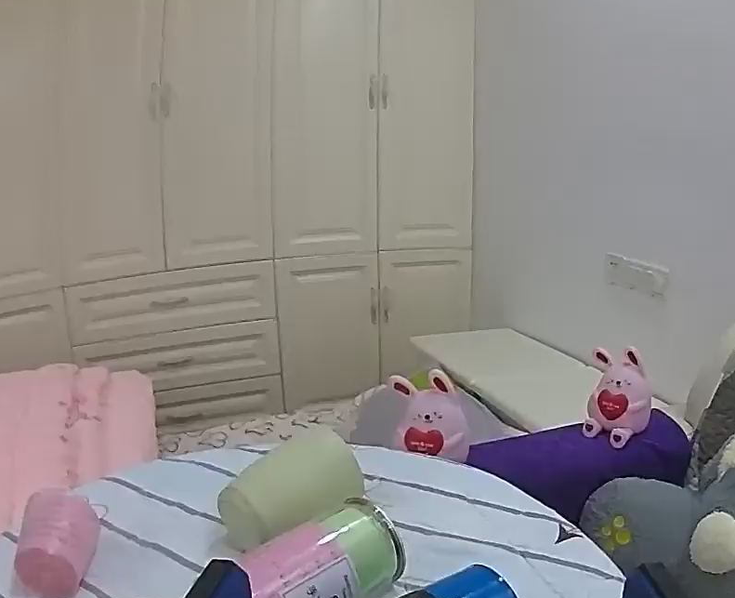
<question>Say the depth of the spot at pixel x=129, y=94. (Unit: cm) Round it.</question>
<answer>183 cm</answer>
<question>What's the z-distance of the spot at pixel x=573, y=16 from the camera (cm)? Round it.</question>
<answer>154 cm</answer>
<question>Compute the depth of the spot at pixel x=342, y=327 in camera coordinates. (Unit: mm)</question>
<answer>2195 mm</answer>
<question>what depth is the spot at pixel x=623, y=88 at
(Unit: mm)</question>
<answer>1376 mm</answer>
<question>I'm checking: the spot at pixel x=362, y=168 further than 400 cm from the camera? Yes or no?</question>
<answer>No</answer>
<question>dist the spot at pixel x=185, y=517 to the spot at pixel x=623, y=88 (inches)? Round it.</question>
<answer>58 in</answer>
